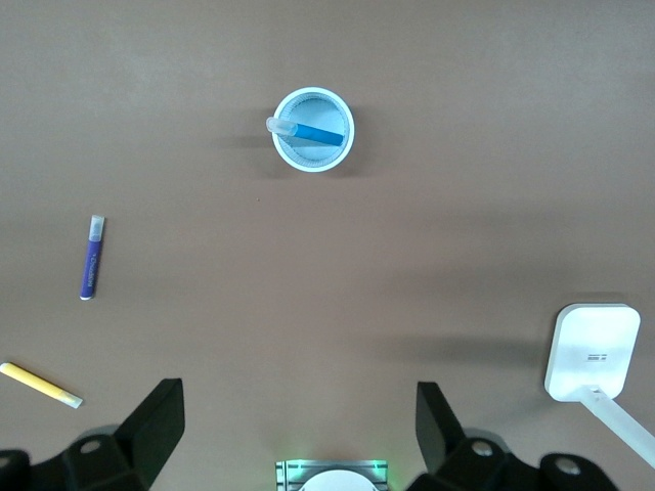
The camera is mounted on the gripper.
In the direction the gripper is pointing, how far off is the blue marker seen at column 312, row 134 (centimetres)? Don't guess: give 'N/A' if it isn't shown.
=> approximately 32.0 centimetres
